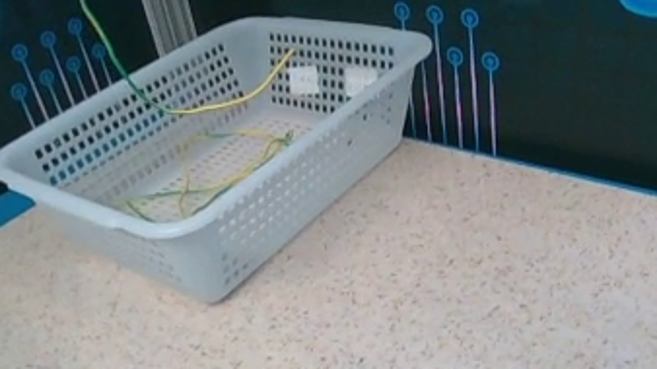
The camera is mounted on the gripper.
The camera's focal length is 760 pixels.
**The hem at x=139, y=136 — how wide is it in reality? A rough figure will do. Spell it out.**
Hem not found.

